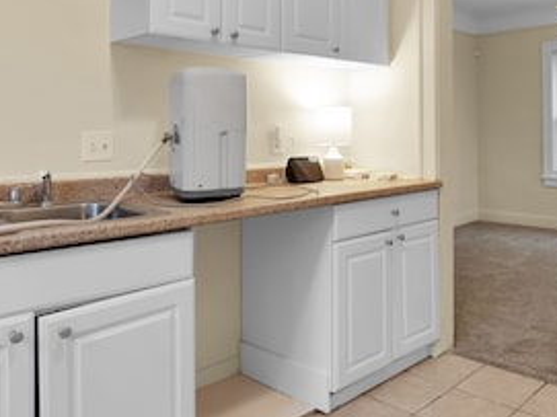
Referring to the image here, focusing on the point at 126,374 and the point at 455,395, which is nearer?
the point at 126,374

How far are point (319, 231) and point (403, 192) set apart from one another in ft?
1.54

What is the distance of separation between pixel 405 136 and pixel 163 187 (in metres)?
1.24

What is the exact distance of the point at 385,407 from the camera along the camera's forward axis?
230 centimetres

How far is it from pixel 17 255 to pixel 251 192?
1011 mm

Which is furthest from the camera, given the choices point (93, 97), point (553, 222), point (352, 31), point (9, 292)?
point (553, 222)

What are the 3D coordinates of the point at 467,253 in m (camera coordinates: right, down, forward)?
(1.79, 0.42, 4.96)

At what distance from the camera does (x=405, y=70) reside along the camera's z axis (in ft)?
8.99

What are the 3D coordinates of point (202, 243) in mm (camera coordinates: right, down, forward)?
(-315, 145, 2542)

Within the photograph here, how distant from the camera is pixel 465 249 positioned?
513 centimetres

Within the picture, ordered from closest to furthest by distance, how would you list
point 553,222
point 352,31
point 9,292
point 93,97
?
point 9,292 → point 93,97 → point 352,31 → point 553,222

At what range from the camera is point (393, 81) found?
2799 mm

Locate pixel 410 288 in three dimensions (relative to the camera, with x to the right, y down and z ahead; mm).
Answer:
(626, 367, 2519)

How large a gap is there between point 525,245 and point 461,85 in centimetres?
214

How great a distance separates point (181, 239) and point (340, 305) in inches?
31.4

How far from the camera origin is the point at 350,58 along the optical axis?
257 centimetres

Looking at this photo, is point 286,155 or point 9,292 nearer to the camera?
point 9,292

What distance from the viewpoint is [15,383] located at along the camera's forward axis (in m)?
1.46

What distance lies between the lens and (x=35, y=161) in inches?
80.6

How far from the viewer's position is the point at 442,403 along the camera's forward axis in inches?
90.4

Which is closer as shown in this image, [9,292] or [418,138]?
[9,292]

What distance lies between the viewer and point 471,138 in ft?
21.0

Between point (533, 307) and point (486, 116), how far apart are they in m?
3.64
